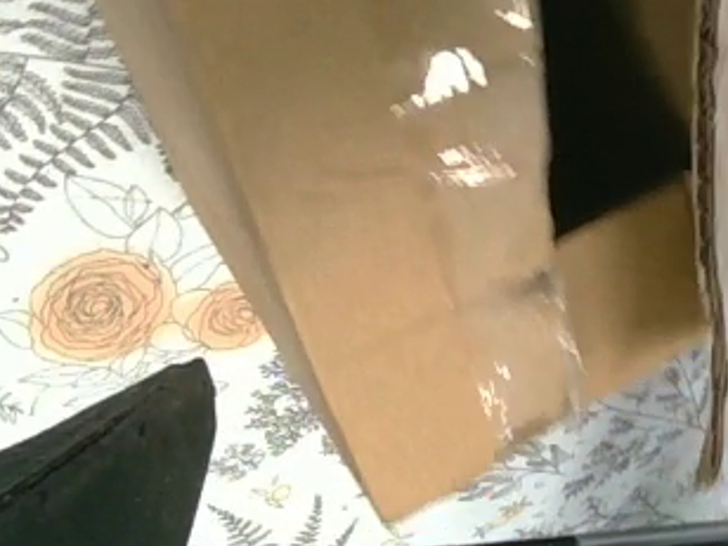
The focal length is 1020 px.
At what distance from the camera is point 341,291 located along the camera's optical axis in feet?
0.561

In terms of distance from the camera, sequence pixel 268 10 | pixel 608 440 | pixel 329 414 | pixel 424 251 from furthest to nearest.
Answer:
1. pixel 608 440
2. pixel 329 414
3. pixel 424 251
4. pixel 268 10

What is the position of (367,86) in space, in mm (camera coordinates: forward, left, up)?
(146, -1, 27)

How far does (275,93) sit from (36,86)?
0.134m

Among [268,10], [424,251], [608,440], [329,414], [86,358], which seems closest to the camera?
[268,10]

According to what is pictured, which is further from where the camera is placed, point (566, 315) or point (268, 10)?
point (566, 315)

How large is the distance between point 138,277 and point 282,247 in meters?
0.150

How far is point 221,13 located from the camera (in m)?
0.132

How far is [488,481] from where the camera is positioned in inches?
17.24

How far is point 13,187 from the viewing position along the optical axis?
27.0 centimetres

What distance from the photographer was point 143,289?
0.304 meters

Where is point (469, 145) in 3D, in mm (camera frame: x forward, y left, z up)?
(161, -17, 20)

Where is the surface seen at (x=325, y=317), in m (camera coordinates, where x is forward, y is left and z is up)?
(0.173, 0.006, -0.007)

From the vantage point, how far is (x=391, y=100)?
0.149 metres

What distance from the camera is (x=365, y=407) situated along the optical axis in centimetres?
19.1

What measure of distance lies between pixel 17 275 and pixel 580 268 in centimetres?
16.0

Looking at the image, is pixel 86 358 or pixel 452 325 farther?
pixel 86 358

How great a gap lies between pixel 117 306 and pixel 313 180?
164 millimetres

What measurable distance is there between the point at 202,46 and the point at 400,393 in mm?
83

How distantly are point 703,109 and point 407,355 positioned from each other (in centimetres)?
7.3

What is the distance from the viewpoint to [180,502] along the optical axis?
0.454ft

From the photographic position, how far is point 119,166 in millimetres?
278

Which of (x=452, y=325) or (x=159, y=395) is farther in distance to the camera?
(x=452, y=325)
